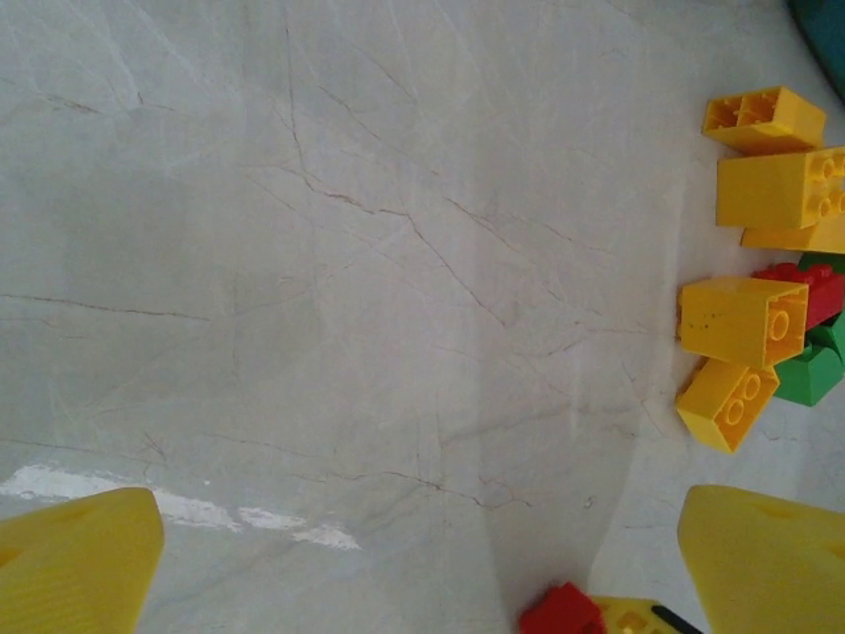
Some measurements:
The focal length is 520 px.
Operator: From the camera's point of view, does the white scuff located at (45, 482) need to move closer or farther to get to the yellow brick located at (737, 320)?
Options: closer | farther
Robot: farther
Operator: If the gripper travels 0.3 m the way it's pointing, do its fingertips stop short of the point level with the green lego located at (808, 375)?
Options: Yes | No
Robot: No
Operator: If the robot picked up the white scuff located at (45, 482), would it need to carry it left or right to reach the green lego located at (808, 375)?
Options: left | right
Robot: right
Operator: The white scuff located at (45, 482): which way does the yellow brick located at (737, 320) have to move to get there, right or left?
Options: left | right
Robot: left
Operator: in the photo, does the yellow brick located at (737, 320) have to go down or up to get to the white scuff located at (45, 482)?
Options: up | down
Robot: down
